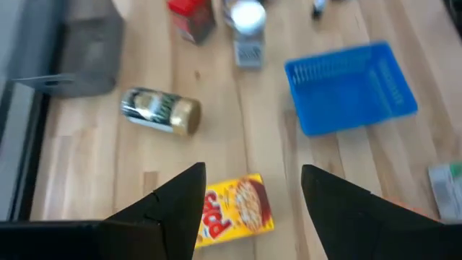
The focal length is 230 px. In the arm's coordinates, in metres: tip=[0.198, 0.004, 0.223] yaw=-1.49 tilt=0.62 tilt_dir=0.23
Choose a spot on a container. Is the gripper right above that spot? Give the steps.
Container: at (157, 109)
Going straight down, the gripper lands at: (258, 187)
Offset right in the picture ≈ -0.131 m
Offset up in the picture ≈ 0.102 m
Picture right, in the arm's axes = (cos(yaw), sin(yaw)) = (cos(-1.49), sin(-1.49)) = (0.081, -0.997)
Picture up, in the arm's axes = (-sin(yaw), cos(yaw)) = (0.997, 0.081)
Move = offset right · picture right + offset up · picture up = -0.131 · (0.081, -0.997) + 0.102 · (0.997, 0.081) = (0.091, 0.139) m
New position = tip + move = (0.198, 0.004) + (0.091, 0.139) = (0.289, 0.143) m
Distance to move = √(0.091² + 0.139²) = 0.166 m
Lined up (within 0.02 m)? 0.166 ≥ 0.02, so no
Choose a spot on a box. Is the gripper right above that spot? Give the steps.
Box: at (236, 219)
Going straight down, the gripper lands at: (258, 187)
Offset right in the picture ≈ -0.027 m
Offset up in the picture ≈ -0.038 m
Picture right, in the arm's axes = (cos(yaw), sin(yaw)) = (cos(-1.49), sin(-1.49)) = (0.081, -0.997)
Picture up, in the arm's axes = (-sin(yaw), cos(yaw)) = (0.997, 0.081)
Move = offset right · picture right + offset up · picture up = -0.027 · (0.081, -0.997) + (-0.038) · (0.997, 0.081) = (-0.040, 0.024) m
New position = tip + move = (0.198, 0.004) + (-0.040, 0.024) = (0.158, 0.028) m
Distance to move = √((-0.040)² + 0.024²) = 0.047 m
Lined up (within 0.02 m)? 0.047 ≥ 0.02, so no
